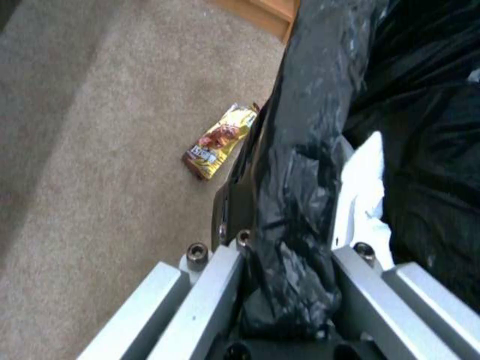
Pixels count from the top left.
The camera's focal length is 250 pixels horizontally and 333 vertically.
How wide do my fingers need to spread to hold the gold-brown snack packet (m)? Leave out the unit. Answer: 0.068
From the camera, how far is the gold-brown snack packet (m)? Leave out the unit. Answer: 0.558
